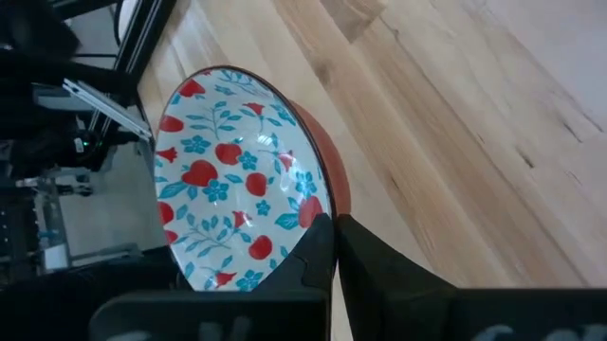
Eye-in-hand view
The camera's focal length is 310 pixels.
1. How much deeper does point (108,54) sit in the image than point (340,40) (inches)?
11.7
2. For the log: distance between point (340,40) and point (394,98) (inches)?
3.1
3. Next: point (394,98) or point (575,182), which is closer to the camera?
point (575,182)
4. Camera distance of point (228,165) (inches)?
7.0
5. What is the distance between point (349,163) and point (228,165), measured point to point (inches)?
5.1
6. Estimate the distance between the camera and point (273,154). In inches, please.
6.7
7. If I'm looking through this camera, how far away is point (349,163) (inches)?
10.9
8. What's the as-the-crow-flies distance from point (273,154) to point (575,182) (inches)?
6.9
